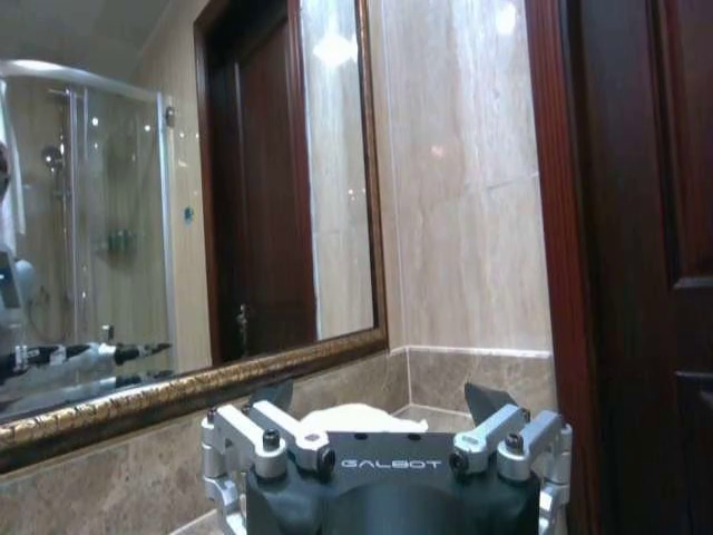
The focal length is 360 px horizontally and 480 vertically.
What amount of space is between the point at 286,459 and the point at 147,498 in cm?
52.5

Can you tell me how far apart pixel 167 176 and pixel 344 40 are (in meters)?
1.388

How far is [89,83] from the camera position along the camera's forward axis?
2.018 m

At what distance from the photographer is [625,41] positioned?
753 mm

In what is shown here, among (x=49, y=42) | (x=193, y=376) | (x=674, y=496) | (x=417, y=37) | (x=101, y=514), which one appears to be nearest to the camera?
(x=101, y=514)

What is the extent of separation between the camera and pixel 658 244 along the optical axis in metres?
0.723

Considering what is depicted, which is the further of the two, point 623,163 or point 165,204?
point 165,204

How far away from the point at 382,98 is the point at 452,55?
0.735 ft

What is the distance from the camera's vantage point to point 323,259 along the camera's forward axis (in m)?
1.239

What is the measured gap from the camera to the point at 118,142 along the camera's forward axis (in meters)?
2.137

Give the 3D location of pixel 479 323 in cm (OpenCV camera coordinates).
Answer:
(29.1, 9.6, 87.7)

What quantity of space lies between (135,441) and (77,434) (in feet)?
0.235

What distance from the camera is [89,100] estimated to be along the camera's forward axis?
2.033 metres

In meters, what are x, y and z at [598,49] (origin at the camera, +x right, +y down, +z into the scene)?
(0.524, -0.363, 0.785)

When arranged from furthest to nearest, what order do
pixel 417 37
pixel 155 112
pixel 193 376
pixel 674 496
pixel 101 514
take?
1. pixel 155 112
2. pixel 417 37
3. pixel 674 496
4. pixel 193 376
5. pixel 101 514

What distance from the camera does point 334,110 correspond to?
120.9 centimetres

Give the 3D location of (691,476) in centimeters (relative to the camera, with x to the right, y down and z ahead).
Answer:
(64.9, 30.2, 70.2)

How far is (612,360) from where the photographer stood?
0.778 meters

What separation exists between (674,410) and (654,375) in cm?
5.8

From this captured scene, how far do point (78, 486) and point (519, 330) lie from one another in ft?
2.663

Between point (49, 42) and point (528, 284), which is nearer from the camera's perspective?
point (528, 284)

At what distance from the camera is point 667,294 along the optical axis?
2.348 feet
